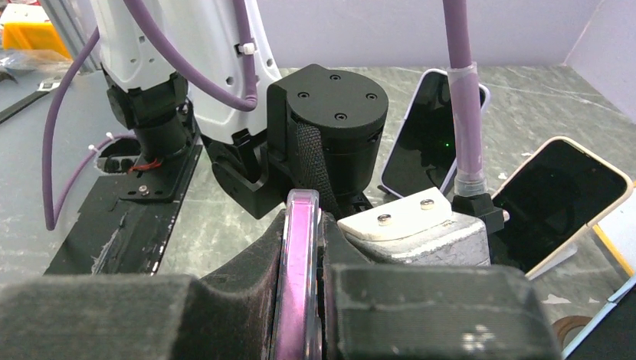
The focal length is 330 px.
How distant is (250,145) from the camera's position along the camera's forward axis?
0.782 ft

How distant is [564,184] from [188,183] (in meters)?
0.428

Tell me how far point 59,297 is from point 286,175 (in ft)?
0.670

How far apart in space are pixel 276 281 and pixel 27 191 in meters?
0.519

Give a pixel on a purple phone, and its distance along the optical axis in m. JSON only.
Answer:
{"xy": [298, 240], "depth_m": 0.102}

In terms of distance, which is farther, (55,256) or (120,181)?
(120,181)

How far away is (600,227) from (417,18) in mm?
472

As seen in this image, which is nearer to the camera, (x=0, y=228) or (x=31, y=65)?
(x=0, y=228)

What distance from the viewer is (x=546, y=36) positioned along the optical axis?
0.667 meters

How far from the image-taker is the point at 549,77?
0.647 metres

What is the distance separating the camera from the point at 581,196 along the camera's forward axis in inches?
10.91

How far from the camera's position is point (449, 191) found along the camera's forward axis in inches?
15.07

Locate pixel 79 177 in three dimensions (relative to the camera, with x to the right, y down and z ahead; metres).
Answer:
(-0.332, -0.004, 0.462)

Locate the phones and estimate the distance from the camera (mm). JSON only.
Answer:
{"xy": [424, 133], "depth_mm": 372}

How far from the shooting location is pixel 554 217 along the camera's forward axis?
29.0cm

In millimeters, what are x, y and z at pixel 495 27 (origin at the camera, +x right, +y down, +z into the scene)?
(355, -304, 652)

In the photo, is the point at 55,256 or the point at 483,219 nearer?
the point at 483,219

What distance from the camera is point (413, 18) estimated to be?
635mm

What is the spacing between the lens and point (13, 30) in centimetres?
67.4
